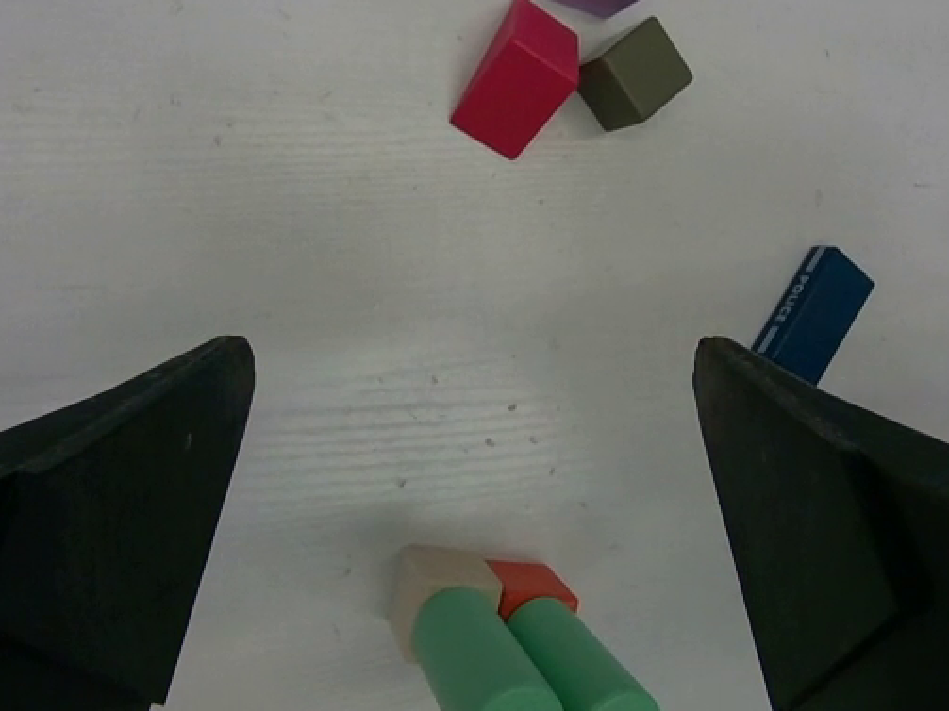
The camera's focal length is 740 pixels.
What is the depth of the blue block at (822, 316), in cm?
31.6
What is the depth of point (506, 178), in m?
0.282
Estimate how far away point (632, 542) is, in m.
0.304
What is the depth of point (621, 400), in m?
0.300
